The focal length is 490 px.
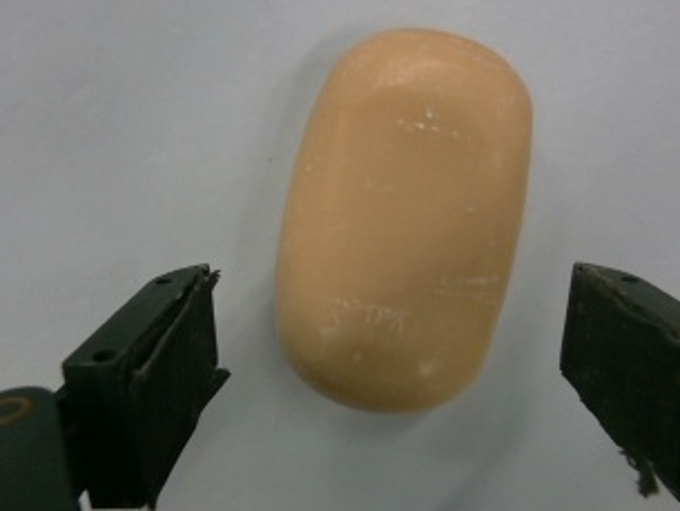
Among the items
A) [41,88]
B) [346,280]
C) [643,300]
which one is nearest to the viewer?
[643,300]

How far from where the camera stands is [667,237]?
147 millimetres

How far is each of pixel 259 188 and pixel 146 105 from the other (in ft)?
0.13

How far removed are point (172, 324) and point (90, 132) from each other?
8.3 centimetres

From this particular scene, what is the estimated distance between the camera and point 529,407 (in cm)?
14.7

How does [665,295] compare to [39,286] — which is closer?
[665,295]

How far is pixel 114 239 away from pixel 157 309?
0.221 feet

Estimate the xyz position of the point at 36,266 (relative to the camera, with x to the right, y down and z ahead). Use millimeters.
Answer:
(-84, 3, 136)

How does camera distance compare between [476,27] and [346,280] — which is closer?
[346,280]

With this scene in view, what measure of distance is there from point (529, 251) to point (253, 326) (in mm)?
85

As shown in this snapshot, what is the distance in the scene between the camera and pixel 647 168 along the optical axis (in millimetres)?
145

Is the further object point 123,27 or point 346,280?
point 123,27

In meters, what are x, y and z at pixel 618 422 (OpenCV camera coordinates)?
(0.046, 0.028, 0.078)

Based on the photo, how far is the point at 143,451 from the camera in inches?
2.67

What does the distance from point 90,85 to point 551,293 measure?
14.6cm

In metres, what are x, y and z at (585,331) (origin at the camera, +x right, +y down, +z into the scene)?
(0.045, 0.014, 0.087)

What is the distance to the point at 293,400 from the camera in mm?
142

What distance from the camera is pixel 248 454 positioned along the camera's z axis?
142 millimetres

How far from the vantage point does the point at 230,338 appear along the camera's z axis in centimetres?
14.0

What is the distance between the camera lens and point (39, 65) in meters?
0.13

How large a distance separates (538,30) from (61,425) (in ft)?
0.50

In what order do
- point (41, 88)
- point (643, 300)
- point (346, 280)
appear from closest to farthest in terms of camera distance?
point (643, 300) → point (346, 280) → point (41, 88)

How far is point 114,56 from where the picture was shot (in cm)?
13.5
